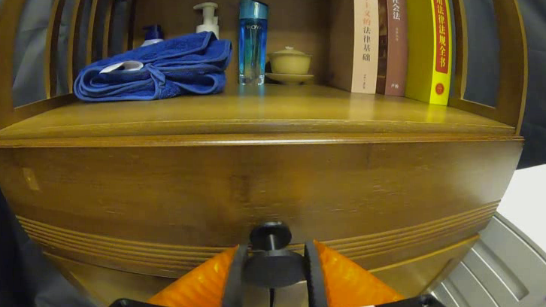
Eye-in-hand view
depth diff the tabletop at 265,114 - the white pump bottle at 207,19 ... -23.2 centimeters
